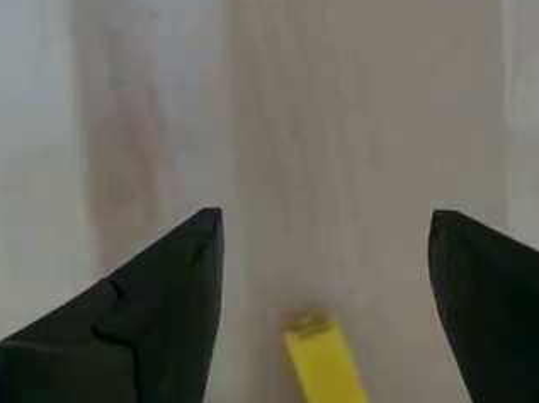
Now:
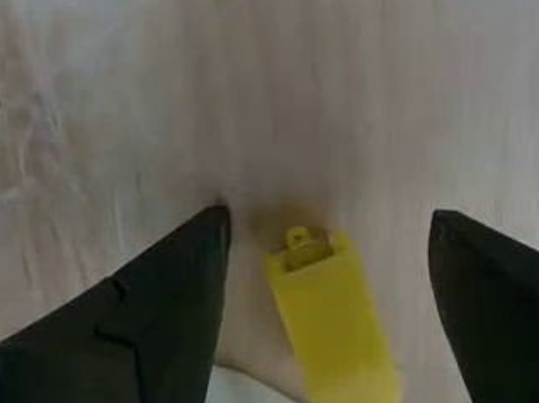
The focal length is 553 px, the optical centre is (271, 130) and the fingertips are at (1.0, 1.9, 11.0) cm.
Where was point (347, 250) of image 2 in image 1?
[338, 327]
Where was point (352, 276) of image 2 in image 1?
[342, 344]
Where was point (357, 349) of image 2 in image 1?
[347, 395]
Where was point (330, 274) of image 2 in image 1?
[328, 342]
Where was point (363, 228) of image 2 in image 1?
[348, 315]
